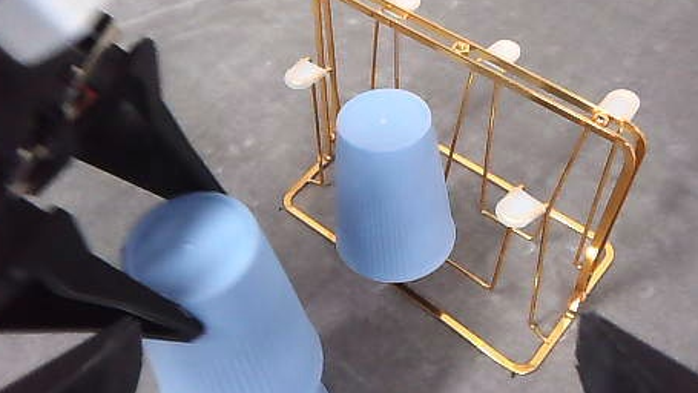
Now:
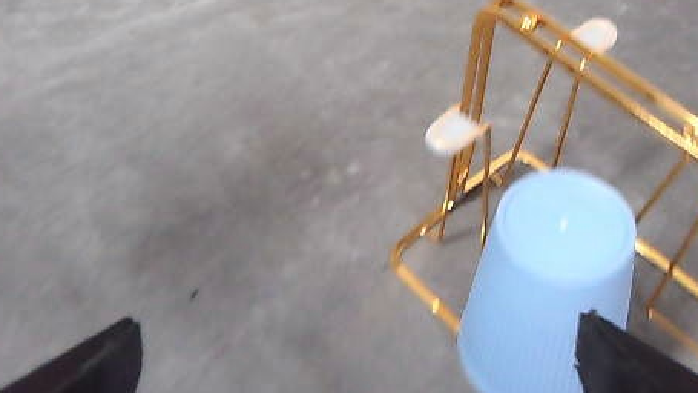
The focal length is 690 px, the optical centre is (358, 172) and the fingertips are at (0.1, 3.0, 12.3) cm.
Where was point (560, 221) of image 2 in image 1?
[380, 119]
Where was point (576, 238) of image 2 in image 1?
[390, 125]
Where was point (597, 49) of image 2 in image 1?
[407, 9]
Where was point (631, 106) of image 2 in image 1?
[422, 36]
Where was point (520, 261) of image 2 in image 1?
[354, 143]
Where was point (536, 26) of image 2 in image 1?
out of view
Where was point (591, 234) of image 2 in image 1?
[400, 120]
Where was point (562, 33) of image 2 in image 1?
[380, 0]
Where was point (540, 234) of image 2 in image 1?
[367, 126]
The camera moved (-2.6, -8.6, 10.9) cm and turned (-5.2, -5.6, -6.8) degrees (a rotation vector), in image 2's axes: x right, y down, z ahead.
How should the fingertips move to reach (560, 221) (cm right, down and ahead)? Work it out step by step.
Same point in image 1: (380, 119)
Lens distortion: small
Without the rotation = (380, 119) rotated by (5.2, 5.6, 6.8) degrees = (458, 62)
Parallax in y = 62 - 221 = -159 px
Pixels from centre = 62 - 172 = -110 px
Depth = (focal length * move down - pixels from centre * move ahead) / parallax = (690 * (-8.6) - (-110) * 10.9) / (-159) = (-5934 - (-1199)) / (-159) = -4735 / (-159) = 29.8 cm
Right of the camera = (x - centre x) * depth / focal length = (560 - 358) * 29.8 / 690 = 8.7 cm
Down from the camera = (y - centre y) * depth / focal length = (221 - 172) * 29.8 / 690 = 2.1 cm
Offset = (right, down, depth) - fingertips = (8.7, 2.1, 29.8) - (0.1, 3.0, 12.3) = (8.6, -0.9, 17.5) cm
Between the fingers? no
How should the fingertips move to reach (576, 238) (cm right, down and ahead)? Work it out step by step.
Same point in image 1: (390, 125)
Lens distortion: small
Without the rotation = (390, 125) rotated by (5.2, 5.6, 6.8) degrees = (468, 69)
Parallax in y = 69 - 238 = -169 px
Pixels from centre = 69 - 172 = -103 px
Depth = (focal length * move down - pixels from centre * move ahead) / parallax = (690 * (-8.6) - (-103) * 10.9) / (-169) = (-5934 - (-1122.7)) / (-169) = -4811.3 / (-169) = 28.5 cm
Right of the camera = (x - centre x) * depth / focal length = (576 - 358) * 28.5 / 690 = 9.0 cm
Down from the camera = (y - centre y) * depth / focal length = (238 - 172) * 28.5 / 690 = 2.7 cm
Offset = (right, down, depth) - fingertips = (9.0, 2.7, 28.5) - (0.1, 3.0, 12.3) = (8.9, -0.3, 16.2) cm
Between the fingers? no
